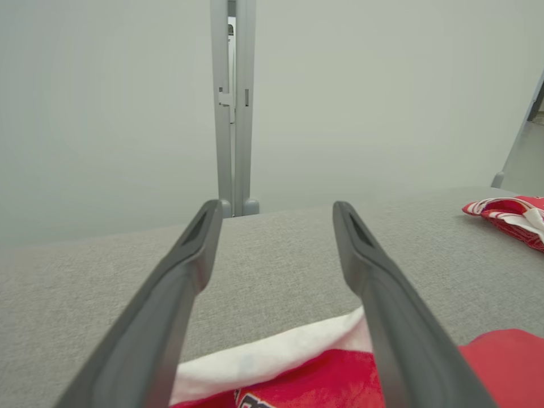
Q1. What depth would a depth sensor at the camera report for point <311, 33>?
A1. 0.56 metres.

Q2. What depth would a depth sensor at the camera report for point <476, 32>?
A2. 0.68 metres.

Q3. What depth would a depth sensor at the camera report for point <234, 99>?
A3. 0.58 metres.

Q4. What depth would a depth sensor at the camera report for point <244, 70>?
A4. 0.55 metres.

Q5. What depth would a depth sensor at the camera report for point <501, 94>?
A5. 0.81 metres.

